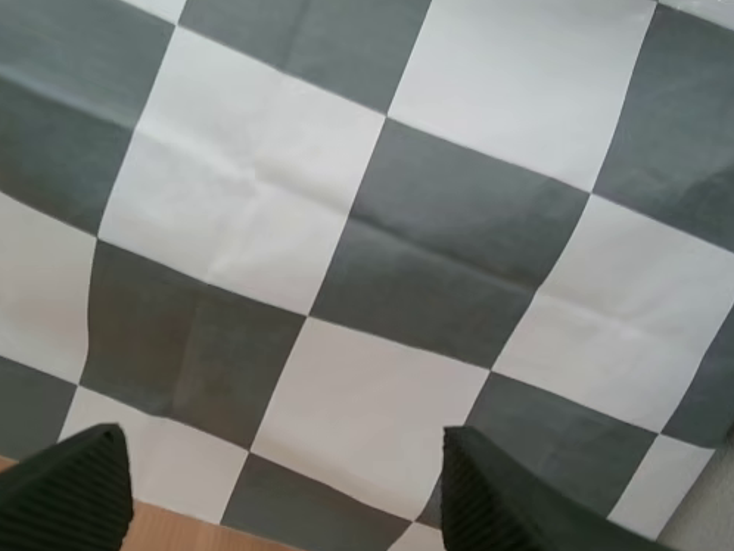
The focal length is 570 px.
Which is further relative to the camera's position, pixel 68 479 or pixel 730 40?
pixel 730 40

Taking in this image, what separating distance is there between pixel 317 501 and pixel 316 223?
25.8cm

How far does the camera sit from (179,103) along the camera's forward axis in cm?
38.8

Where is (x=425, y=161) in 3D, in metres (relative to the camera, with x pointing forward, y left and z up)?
(0.407, -0.041, 0.081)

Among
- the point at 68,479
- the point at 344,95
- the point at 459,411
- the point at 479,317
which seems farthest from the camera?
the point at 459,411

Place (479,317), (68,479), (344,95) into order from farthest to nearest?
(479,317), (344,95), (68,479)

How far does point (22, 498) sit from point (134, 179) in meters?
0.342

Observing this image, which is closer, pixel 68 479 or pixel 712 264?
pixel 68 479

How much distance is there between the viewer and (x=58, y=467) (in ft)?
0.289

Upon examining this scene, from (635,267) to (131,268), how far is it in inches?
14.80

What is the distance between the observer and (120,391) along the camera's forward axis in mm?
473

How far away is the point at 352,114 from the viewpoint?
40.1 centimetres

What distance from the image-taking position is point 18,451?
478 millimetres

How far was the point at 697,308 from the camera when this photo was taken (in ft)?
1.488

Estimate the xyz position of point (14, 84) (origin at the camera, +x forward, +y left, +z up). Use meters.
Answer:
(0.372, 0.233, 0.126)

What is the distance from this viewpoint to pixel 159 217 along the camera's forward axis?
394 mm

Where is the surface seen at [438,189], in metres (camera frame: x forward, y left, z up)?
(0.410, -0.051, 0.061)

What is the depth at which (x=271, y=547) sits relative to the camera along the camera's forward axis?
0.513 meters

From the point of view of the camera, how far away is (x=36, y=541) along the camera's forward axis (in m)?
0.082

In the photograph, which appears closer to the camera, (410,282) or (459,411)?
(410,282)

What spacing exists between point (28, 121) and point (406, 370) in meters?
0.322

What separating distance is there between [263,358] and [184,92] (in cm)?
20.0

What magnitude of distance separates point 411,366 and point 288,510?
188mm
